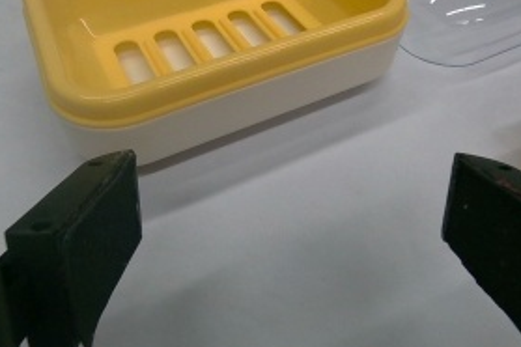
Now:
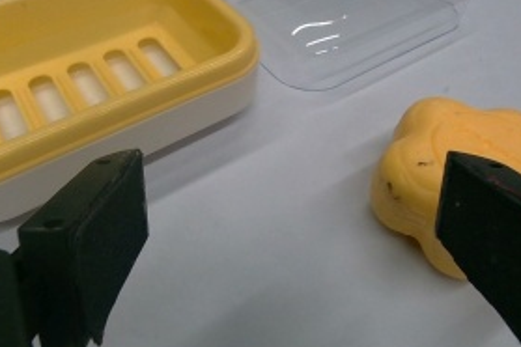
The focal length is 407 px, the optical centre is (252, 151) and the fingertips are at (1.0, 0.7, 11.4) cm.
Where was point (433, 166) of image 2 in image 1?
out of view
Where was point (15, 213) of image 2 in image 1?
[154, 157]
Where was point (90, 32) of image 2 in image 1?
out of view
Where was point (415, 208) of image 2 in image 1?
out of view
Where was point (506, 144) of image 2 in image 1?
out of view
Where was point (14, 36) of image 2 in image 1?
out of view
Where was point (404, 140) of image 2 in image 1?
out of view
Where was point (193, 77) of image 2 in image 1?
[328, 36]
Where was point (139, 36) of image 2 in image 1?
out of view
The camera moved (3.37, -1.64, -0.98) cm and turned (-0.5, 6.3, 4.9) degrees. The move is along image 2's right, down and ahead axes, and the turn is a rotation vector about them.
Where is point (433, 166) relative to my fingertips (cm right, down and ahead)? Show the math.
In image 1: out of view, so can't triangulate
Depth by eye: about 12.5 cm
Right of the camera = (x - centre x) * depth / focal length = (433 - 252) * 12.5 / 407 = 5.6 cm
Down from the camera = (y - centre y) * depth / focal length = (166 - 151) * 12.5 / 407 = 0.5 cm
Offset = (right, down, depth) - fingertips = (5.6, 0.5, 12.5) - (1.0, 0.7, 11.4) = (4.6, -0.2, 1.1) cm
Would closing now pinch that exact spot? maybe
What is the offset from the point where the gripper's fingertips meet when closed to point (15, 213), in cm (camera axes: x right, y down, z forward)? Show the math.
In image 1: (154, 157)
Lens distortion: small
Corrected for the turn = (154, 157) rotated by (0.5, -6.3, -4.9) degrees = (106, 164)
Parallax in x = 106 - 15 = 91 px
Pixels from centre = 106 - 252 = -146 px
Depth = (focal length * move right - pixels from centre * move ahead) / parallax = (407 * 3.37 - (-146) * (-0.98)) / 91 = (1371.59 - 143.08) / 91 = 1228.51 / 91 = 13.5 cm
Right of the camera = (x - centre x) * depth / focal length = (15 - 252) * 13.5 / 407 = -7.9 cm
Down from the camera = (y - centre y) * depth / focal length = (213 - 151) * 13.5 / 407 = 2.1 cm
Offset = (right, down, depth) - fingertips = (-7.9, 2.1, 13.5) - (1.0, 0.7, 11.4) = (-8.9, 1.4, 2.1) cm
Would closing now pinch that exact spot? no
